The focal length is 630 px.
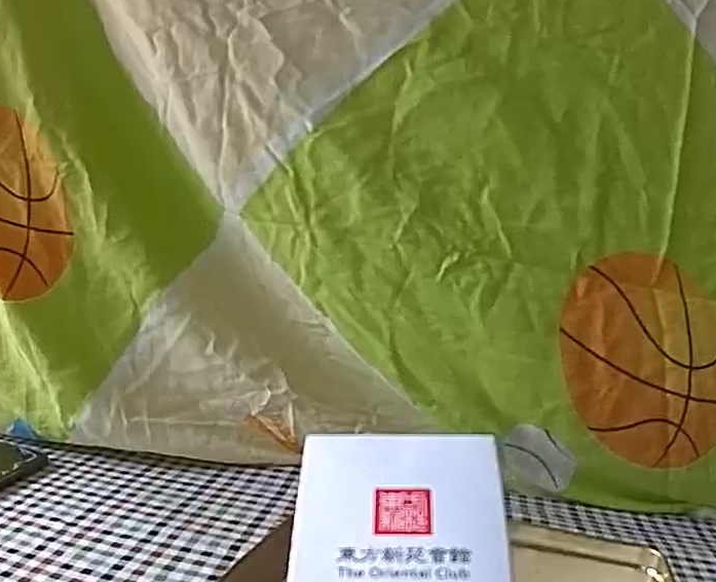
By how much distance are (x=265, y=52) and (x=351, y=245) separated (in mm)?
158

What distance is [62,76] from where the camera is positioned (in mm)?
455

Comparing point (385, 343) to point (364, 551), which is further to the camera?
point (385, 343)

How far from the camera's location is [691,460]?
0.429 m

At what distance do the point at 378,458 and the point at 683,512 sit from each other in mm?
451

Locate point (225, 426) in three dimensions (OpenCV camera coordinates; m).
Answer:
(-0.105, 0.103, 0.480)

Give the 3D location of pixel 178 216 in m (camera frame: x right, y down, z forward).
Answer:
(-0.136, -0.062, 0.468)

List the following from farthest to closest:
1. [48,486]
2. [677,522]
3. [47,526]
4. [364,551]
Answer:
[677,522], [48,486], [47,526], [364,551]

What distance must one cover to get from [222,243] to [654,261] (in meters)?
0.317

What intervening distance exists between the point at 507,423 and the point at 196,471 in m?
0.245

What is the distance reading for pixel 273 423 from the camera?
1.576 ft

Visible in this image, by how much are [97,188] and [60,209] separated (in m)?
0.036

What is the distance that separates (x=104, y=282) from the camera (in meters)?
0.468

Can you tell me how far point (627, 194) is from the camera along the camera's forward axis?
420 millimetres

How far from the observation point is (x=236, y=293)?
47.3 cm

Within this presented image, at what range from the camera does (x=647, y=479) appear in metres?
0.440

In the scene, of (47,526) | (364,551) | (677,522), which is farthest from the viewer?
(677,522)

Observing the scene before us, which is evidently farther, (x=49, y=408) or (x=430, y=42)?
(x=49, y=408)

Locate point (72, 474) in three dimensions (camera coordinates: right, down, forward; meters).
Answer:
(-0.223, 0.129, 0.435)

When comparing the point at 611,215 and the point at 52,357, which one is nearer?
the point at 611,215

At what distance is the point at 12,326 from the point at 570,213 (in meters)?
0.430

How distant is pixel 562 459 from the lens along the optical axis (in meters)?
0.454

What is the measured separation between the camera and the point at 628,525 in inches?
17.13
